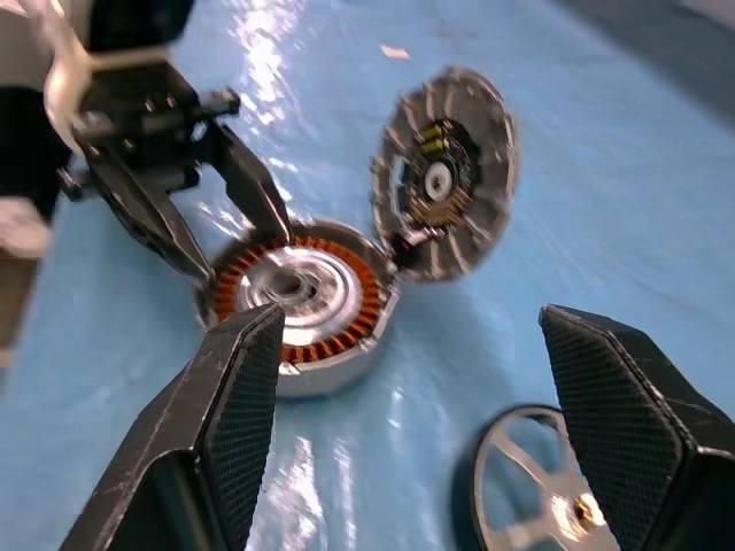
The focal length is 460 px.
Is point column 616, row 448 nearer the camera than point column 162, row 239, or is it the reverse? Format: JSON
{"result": "point column 616, row 448"}
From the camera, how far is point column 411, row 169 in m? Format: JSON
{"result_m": 0.216}
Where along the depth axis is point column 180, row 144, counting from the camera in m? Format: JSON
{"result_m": 0.212}
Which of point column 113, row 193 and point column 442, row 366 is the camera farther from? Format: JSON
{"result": "point column 442, row 366"}
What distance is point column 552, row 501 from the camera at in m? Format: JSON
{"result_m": 0.176}
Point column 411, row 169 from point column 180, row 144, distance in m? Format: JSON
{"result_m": 0.110}
